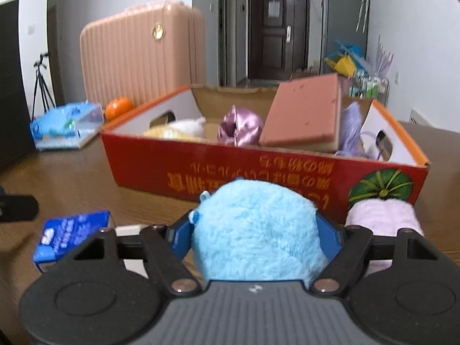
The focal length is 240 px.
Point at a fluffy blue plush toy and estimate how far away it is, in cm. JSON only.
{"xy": [256, 230], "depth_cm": 10.6}
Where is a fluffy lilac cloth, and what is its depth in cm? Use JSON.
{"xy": [383, 217], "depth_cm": 14.2}
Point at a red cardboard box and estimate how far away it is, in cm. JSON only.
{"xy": [178, 169], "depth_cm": 21.6}
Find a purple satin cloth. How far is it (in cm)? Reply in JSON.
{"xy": [236, 124], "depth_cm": 29.9}
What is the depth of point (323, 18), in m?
2.421
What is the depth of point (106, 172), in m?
0.278
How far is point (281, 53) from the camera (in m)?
4.305
